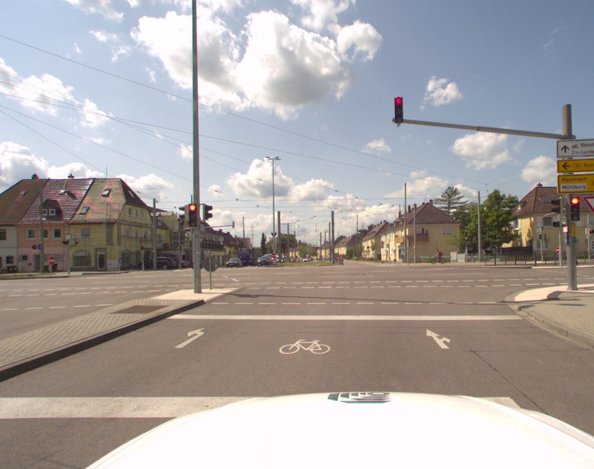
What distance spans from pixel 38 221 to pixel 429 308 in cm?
5689

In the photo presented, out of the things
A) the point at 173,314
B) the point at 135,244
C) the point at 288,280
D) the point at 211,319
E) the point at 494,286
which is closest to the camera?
the point at 211,319

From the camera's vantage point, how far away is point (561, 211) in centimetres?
4358

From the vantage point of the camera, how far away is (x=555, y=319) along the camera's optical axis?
6950mm

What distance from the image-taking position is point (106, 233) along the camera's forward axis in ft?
173

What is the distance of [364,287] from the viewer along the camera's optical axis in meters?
14.5

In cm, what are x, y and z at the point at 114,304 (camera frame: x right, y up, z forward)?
(-517, -204, 1194)

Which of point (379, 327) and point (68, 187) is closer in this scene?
point (379, 327)

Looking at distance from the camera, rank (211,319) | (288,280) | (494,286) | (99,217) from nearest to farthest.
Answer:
(211,319)
(494,286)
(288,280)
(99,217)

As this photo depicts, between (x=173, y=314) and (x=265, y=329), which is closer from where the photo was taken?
(x=265, y=329)

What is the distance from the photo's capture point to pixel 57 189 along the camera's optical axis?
190ft

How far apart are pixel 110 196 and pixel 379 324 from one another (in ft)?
183

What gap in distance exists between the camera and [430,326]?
720cm

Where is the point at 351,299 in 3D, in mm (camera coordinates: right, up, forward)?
(1756, -1981, 11495)

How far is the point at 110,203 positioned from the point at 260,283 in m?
44.7

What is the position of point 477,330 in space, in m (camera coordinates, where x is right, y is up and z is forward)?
(3.54, -1.84, 6.83)

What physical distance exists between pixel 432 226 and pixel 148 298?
5516 cm

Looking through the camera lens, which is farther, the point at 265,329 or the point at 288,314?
the point at 288,314

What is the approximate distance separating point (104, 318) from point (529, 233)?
165 ft

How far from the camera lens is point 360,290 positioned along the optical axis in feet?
45.1

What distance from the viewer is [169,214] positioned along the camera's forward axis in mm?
67817

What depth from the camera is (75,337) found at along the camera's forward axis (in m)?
6.76

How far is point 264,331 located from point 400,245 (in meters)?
61.8
